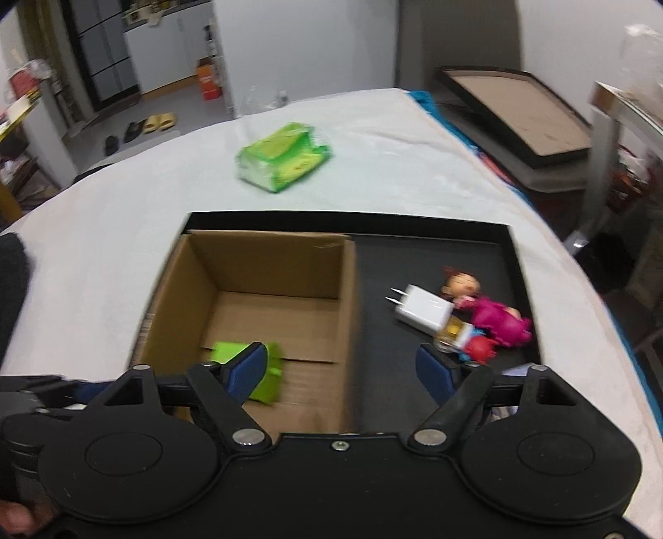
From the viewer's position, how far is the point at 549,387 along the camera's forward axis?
0.073 meters

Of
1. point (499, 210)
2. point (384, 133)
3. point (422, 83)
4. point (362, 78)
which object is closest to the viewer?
point (499, 210)

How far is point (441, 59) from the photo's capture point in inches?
25.34

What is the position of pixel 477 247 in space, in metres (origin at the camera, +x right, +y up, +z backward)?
(0.169, 0.032, -0.355)

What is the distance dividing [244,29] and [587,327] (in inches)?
62.64

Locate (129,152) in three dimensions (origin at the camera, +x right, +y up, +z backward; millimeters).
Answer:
(-1249, 712, -1410)

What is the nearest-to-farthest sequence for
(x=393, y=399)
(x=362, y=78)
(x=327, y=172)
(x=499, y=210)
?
(x=393, y=399)
(x=499, y=210)
(x=327, y=172)
(x=362, y=78)

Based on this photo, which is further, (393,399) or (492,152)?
(492,152)

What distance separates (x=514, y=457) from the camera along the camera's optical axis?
1.75 inches

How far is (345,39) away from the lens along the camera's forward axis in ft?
4.042

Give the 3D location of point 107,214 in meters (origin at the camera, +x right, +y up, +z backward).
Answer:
(-0.429, 0.108, -0.442)

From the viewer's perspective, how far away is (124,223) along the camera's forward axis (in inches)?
16.64

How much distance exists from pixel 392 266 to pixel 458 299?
85 mm

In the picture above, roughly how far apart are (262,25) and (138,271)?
52.71 inches

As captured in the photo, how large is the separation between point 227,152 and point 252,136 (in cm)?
6.3

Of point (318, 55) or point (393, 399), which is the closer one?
point (393, 399)

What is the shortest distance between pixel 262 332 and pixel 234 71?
1.435m

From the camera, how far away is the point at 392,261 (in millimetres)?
347

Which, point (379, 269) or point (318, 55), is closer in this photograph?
point (379, 269)

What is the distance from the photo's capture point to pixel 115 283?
350 mm

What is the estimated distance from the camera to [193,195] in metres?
0.451

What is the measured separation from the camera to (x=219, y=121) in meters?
1.526

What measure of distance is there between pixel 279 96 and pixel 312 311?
55.27 inches
